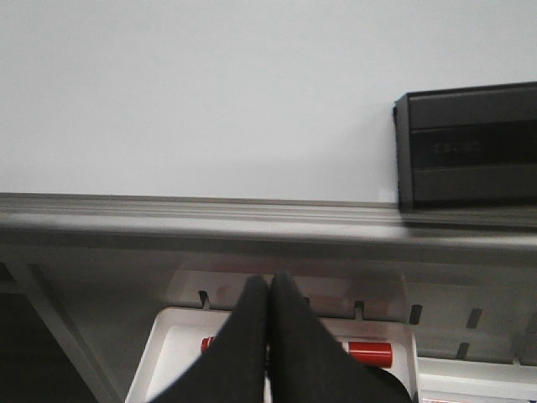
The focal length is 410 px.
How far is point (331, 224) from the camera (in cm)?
19.9
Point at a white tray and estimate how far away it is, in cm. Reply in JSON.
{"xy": [180, 337], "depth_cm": 33.0}
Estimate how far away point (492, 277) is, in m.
0.239
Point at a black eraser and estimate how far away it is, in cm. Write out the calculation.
Pixel: (466, 154)
Edge pixels: (464, 88), (470, 206)
Apparent size = √((470 − 464)² + (206 − 88)²) = 118 px
Actual size ≈ 4.8 cm
Distance from the camera = focal length × actual size / apparent size = 410 × 4.8 / 118 = 16.7 cm
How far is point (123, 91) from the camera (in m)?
0.227
